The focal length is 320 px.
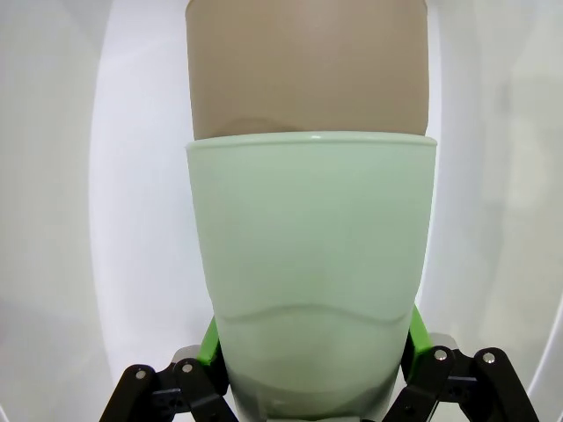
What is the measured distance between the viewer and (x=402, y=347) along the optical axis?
9.5 centimetres

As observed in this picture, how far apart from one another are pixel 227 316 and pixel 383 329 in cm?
4.4

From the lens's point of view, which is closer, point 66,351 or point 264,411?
point 264,411

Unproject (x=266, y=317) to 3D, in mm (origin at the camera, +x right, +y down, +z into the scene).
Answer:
(-4, 25, 78)

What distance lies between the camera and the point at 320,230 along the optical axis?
6.7 cm

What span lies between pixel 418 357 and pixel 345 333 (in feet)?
0.123

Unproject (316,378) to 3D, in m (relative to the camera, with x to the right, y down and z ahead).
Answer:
(0.010, 0.046, 0.083)

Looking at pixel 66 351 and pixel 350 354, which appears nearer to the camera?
pixel 350 354

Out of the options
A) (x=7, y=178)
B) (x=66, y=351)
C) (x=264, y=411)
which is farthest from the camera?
(x=66, y=351)

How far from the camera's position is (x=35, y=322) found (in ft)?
0.893

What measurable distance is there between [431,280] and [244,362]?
265mm

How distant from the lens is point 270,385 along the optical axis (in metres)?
0.087

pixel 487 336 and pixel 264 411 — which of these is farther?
pixel 487 336

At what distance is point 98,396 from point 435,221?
408 millimetres

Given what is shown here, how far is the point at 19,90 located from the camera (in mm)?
179

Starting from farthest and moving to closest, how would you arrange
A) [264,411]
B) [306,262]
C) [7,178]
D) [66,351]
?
[66,351] > [7,178] > [264,411] > [306,262]

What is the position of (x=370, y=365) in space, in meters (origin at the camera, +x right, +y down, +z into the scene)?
(0.027, 0.044, 0.086)

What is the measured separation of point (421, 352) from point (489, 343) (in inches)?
11.00

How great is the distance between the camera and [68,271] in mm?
261

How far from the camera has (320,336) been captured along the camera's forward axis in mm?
78

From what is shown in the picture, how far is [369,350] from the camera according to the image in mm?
84

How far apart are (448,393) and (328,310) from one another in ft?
0.180

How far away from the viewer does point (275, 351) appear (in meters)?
0.081
